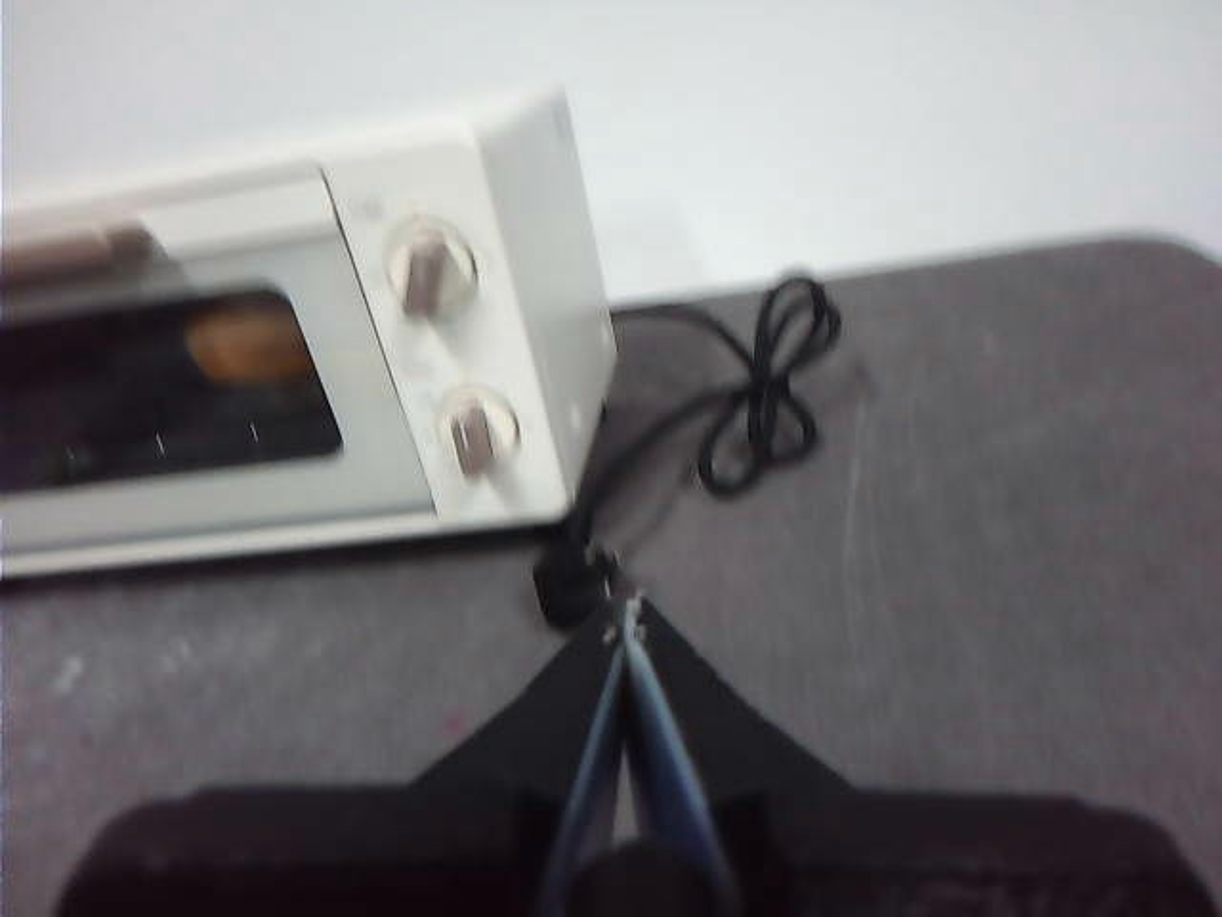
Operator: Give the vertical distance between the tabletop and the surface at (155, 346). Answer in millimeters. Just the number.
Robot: 131
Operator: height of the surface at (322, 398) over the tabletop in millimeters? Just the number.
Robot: 97
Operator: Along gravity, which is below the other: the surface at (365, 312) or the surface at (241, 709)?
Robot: surface at (241, 709)
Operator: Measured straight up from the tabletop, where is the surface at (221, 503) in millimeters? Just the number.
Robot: 51
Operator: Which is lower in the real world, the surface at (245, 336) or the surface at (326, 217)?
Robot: surface at (245, 336)
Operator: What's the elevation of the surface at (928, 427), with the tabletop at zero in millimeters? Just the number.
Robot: 0
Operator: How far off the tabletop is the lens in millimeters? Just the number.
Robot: 226
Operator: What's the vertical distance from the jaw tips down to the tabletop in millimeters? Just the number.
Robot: 142
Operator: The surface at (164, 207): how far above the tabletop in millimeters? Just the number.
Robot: 187
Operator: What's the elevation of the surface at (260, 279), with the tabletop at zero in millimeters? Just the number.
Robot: 153
